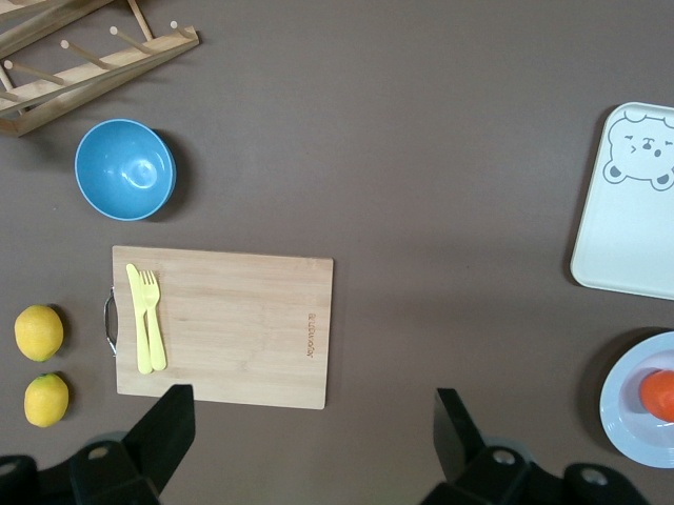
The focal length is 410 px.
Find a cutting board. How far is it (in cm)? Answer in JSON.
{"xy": [244, 318], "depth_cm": 61.3}
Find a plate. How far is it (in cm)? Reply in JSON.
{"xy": [645, 437], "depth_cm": 63.0}
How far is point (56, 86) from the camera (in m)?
0.52
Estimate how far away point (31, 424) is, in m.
0.66
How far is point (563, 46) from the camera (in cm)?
55.8
